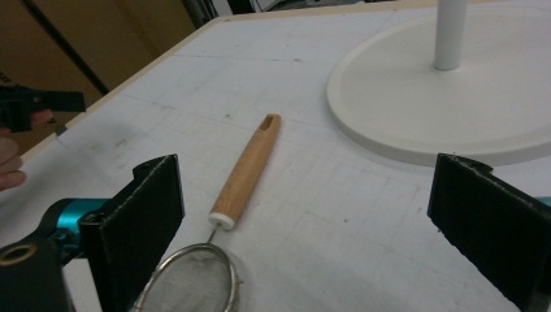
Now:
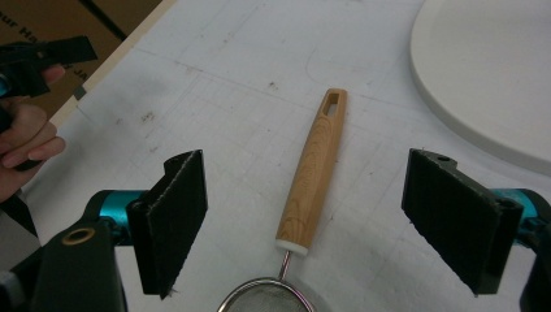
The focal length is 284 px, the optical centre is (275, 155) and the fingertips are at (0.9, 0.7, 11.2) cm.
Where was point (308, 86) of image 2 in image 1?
[254, 116]
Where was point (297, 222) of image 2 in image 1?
[227, 200]
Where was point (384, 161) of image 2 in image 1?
[301, 162]
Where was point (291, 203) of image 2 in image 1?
[225, 187]
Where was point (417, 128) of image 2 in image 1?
[328, 139]
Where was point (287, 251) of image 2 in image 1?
[217, 222]
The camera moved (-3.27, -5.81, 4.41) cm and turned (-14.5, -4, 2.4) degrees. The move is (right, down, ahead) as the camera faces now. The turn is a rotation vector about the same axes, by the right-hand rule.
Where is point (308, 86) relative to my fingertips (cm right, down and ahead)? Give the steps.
Match in image 1: (254, 116)
Lens distortion: small
Without the rotation = (254, 116) rotated by (14.5, 4, -2.4) degrees = (270, 39)
Shift in y = 39 - 86 = -47 px
Pixels from centre = 39 - 155 = -116 px
Depth = (focal length × move down - pixels from centre × move ahead) / shift = (284 × (-5.81) - (-116) × 4.41) / (-47) = (-1650.04 - (-511.56)) / (-47) = -1138.48 / (-47) = 24.2 cm
Right of the camera = (x - centre x) × depth / focal length = (308 - 275) × 24.2 / 284 = 2.8 cm
Down from the camera = (y - centre y) × depth / focal length = (86 - 155) × 24.2 / 284 = -5.9 cm
From the fingertips = (right, down, depth) - fingertips = (2.8, -5.9, 24.2) - (0.9, 0.7, 11.2) = (1.9, -6.6, 13.0) cm
Is that point where the fingertips would close? no
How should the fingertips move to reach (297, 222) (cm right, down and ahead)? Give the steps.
Match in image 1: (227, 200)
Lens distortion: small
Without the rotation = (227, 200) rotated by (14.5, 4, -2.4) degrees = (248, 129)
Shift in y = 129 - 222 = -93 px
Pixels from centre = 129 - 155 = -26 px
Depth = (focal length × move down - pixels from centre × move ahead) / shift = (284 × (-5.81) - (-26) × 4.41) / (-93) = (-1650.04 - (-114.66)) / (-93) = -1535.38 / (-93) = 16.5 cm
Right of the camera = (x - centre x) × depth / focal length = (297 - 275) × 16.5 / 284 = 1.3 cm
Down from the camera = (y - centre y) × depth / focal length = (222 - 155) × 16.5 / 284 = 3.9 cm
From the fingertips = (right, down, depth) - fingertips = (1.3, 3.9, 16.5) - (0.9, 0.7, 11.2) = (0.4, 3.2, 5.3) cm
Is that point where the fingertips would close? no
